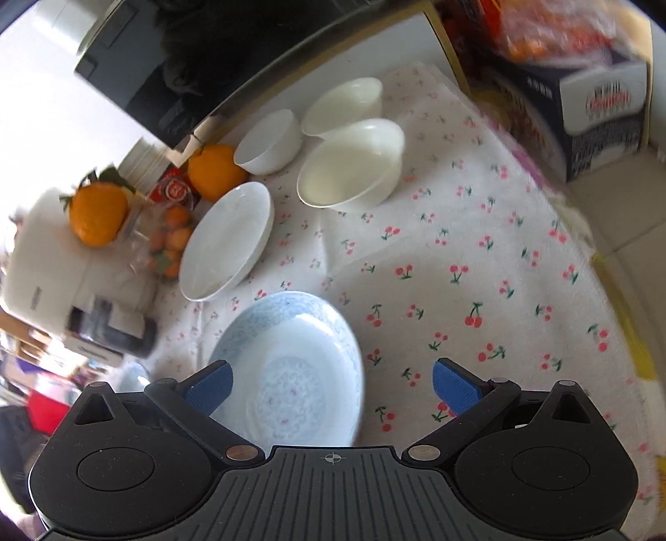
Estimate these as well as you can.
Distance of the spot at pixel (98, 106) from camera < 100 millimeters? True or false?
False.
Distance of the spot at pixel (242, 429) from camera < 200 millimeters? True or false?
False.
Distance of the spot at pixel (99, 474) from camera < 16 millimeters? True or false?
False.
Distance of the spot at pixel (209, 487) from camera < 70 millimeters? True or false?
True.
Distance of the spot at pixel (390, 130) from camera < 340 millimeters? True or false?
True.
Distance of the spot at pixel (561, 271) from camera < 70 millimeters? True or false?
False.
